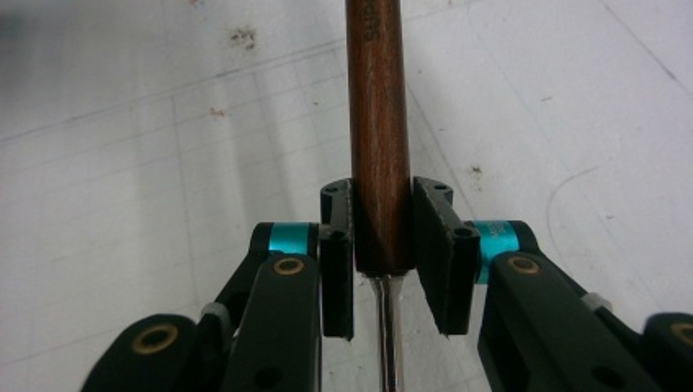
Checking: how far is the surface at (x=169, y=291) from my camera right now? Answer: About 15.4 cm.
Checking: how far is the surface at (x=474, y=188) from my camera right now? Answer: About 16.2 cm.
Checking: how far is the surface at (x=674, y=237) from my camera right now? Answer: About 14.5 cm.
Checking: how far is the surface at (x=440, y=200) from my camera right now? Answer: About 8.6 cm.
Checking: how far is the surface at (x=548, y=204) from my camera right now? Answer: About 15.6 cm.
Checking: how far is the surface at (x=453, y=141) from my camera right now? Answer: About 17.3 cm.
